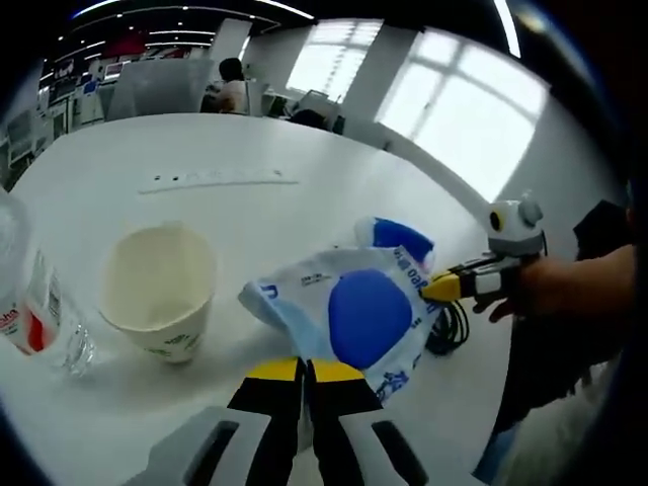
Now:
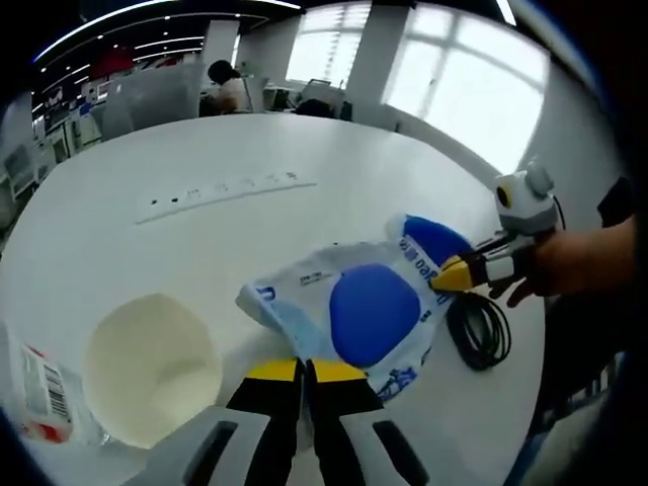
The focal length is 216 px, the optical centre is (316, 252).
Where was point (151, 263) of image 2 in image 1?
[149, 228]
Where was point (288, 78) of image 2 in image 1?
[288, 86]
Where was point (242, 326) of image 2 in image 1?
[225, 285]
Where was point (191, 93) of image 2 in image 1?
[195, 87]
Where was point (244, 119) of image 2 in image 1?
[241, 120]
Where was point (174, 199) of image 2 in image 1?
[175, 178]
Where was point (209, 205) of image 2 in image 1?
[206, 187]
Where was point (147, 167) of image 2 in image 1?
[150, 149]
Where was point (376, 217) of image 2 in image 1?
[351, 216]
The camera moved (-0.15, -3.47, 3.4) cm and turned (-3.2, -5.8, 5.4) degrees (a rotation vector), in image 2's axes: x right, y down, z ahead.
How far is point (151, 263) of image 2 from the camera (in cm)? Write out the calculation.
Match in image 1: (149, 228)
Lens distortion: too large to triangulate
Depth ≈ 18.1 cm
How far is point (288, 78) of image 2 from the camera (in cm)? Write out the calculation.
Match in image 1: (288, 86)
Lens distortion: too large to triangulate
Depth ≈ 298.9 cm
